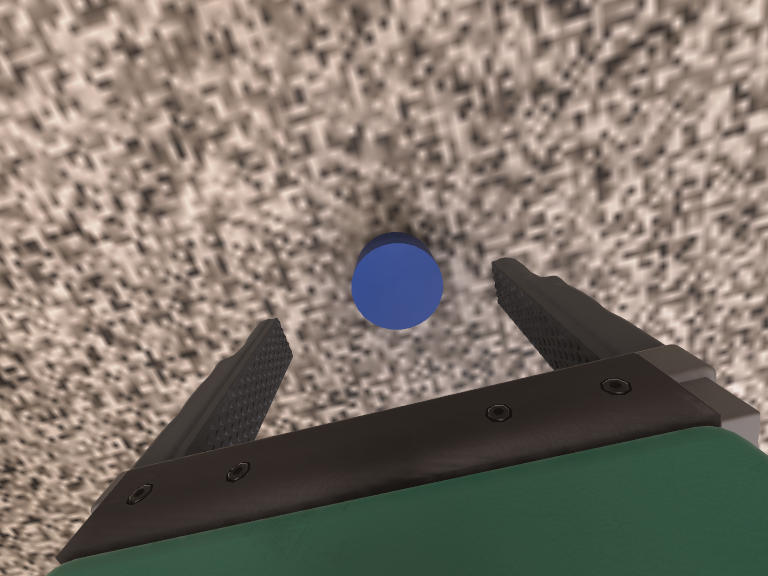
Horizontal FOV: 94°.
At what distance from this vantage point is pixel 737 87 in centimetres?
21.5

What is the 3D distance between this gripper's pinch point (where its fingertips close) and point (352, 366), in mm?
108

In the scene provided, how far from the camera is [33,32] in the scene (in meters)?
0.20

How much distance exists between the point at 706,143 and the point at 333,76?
0.23 metres

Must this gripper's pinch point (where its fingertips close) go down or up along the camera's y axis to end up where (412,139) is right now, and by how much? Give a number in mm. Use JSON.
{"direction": "up", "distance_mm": 104}

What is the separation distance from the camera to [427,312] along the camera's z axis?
8.84 inches

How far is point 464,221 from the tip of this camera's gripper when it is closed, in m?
0.09

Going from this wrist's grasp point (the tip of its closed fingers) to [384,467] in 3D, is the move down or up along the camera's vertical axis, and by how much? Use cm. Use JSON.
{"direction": "down", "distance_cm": 1.8}

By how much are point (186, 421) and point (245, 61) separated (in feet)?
0.66

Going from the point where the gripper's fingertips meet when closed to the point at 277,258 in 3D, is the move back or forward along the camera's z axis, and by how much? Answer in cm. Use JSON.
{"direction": "forward", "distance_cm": 6.3}

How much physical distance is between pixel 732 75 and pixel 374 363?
288mm

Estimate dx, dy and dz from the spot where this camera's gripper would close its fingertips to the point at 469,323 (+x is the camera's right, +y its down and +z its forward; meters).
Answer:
(0.061, 0.014, 0.080)

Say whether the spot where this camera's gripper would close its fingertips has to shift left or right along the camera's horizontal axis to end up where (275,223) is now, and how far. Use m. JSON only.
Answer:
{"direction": "left", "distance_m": 0.075}

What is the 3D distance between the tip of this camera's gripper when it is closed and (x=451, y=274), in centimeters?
8.4

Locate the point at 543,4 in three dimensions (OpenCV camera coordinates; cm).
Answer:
(8.9, -15.8, 20.1)

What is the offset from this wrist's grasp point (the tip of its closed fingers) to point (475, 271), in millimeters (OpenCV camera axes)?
(62, -23, 67)

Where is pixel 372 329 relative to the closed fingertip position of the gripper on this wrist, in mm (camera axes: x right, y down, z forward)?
(-11, 19, 82)

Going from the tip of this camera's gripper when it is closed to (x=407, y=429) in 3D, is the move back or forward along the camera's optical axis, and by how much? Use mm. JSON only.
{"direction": "back", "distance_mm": 118}

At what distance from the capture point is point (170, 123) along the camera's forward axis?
0.723 feet

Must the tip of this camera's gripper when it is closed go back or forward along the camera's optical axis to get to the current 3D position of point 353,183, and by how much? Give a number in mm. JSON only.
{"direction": "forward", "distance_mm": 47}
